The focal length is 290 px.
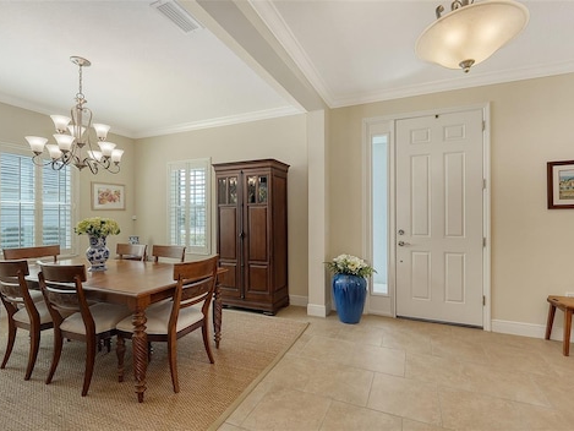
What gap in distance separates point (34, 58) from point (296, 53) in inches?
95.6

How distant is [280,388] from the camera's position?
207cm

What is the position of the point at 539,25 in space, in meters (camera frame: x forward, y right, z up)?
(2.18, 1.94, 1.46)

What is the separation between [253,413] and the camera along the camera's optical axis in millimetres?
1833

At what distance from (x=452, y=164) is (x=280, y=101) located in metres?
2.18

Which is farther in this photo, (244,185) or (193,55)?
(244,185)

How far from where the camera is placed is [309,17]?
2.14 m

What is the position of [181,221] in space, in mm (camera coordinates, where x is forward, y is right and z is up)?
(4764, -1692, -88)

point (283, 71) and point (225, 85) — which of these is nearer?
point (283, 71)

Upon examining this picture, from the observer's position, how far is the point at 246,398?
1974mm

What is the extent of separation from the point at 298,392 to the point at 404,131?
2.86 m

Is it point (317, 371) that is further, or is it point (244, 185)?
point (244, 185)

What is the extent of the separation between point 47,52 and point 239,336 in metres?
3.16

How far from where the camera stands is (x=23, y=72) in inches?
120

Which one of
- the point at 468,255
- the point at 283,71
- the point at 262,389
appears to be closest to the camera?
the point at 262,389

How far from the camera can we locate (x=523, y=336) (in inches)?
112

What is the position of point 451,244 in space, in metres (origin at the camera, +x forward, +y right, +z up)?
(3.13, 1.80, -0.31)

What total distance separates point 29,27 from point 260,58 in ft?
5.86

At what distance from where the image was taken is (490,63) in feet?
8.88

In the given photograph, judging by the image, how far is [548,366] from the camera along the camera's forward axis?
2.28 m

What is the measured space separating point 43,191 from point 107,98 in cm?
157

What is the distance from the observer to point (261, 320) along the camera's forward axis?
3.35m

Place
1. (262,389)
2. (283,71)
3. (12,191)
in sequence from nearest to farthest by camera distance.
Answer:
1. (262,389)
2. (283,71)
3. (12,191)
